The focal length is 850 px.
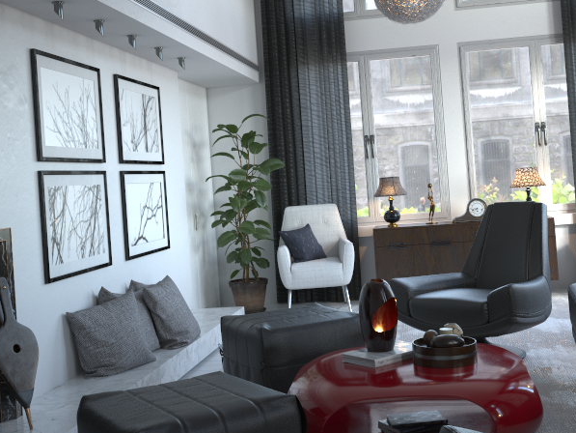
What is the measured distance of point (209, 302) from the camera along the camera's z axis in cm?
718

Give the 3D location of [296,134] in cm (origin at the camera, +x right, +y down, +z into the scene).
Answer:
(7, -69, 718)

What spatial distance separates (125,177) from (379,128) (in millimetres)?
2808

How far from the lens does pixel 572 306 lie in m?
4.05

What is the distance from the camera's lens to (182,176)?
626 centimetres

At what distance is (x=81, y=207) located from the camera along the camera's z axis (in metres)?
4.42

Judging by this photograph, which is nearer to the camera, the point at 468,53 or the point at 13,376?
the point at 13,376

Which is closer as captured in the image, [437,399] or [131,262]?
[437,399]

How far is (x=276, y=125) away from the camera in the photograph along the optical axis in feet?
23.8

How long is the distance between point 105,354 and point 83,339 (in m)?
0.13

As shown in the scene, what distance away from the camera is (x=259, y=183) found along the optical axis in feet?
21.8

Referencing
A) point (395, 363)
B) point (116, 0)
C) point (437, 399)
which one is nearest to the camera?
point (395, 363)

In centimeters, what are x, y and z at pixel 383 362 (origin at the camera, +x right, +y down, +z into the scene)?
(36, 55, 327)

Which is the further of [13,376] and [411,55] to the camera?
[411,55]

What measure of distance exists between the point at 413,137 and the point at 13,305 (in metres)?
4.34

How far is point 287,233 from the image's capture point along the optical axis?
673 centimetres

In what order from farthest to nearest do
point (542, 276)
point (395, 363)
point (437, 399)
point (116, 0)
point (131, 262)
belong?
1. point (131, 262)
2. point (542, 276)
3. point (116, 0)
4. point (437, 399)
5. point (395, 363)

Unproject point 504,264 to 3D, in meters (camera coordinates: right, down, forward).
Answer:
(1.23, 0.27, 4.84)

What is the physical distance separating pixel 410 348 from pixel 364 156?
3982mm

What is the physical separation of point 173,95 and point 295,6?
1.60m

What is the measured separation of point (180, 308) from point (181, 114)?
2.19m

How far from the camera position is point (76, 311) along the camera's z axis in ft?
13.9

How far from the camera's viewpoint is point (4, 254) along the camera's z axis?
350cm
